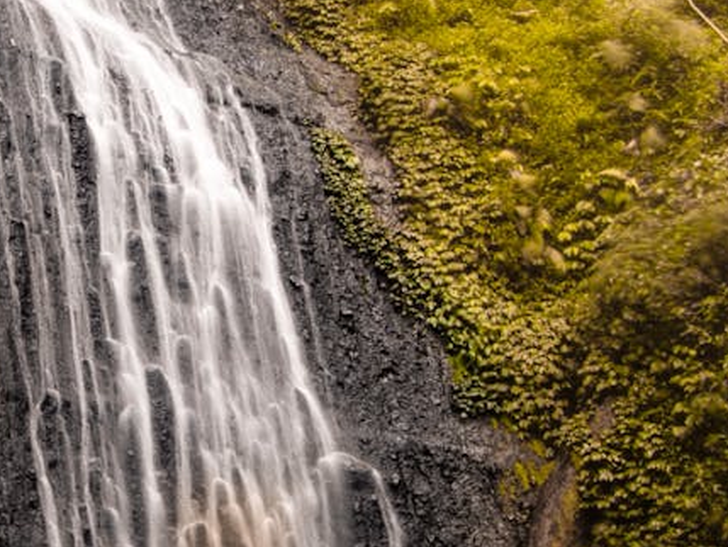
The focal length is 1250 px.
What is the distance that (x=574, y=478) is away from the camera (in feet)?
39.5

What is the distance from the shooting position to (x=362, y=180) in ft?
47.7

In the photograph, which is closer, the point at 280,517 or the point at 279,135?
the point at 280,517

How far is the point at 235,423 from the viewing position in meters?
11.8

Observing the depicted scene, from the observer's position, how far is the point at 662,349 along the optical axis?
40.5 feet

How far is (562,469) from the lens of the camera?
12303mm

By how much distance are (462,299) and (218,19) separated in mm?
4975

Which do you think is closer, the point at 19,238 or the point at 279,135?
the point at 19,238

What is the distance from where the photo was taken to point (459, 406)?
13.2 meters

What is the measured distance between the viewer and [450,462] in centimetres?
1281

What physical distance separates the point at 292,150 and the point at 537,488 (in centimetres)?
458

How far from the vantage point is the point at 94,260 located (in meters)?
12.0

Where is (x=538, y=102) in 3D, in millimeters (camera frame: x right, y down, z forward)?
(2021, -2027, 15384)

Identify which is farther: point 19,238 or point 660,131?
point 660,131

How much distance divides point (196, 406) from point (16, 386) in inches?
69.1

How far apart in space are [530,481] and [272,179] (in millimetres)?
4199

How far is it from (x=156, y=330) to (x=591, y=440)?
4.19m

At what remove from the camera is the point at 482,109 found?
15390mm

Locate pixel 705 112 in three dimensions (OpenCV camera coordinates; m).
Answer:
(3.77, -1.81, 14.96)

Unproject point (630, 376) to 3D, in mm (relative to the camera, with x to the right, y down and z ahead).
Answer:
(2485, 977, 12548)

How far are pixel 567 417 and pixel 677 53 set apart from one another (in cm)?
497
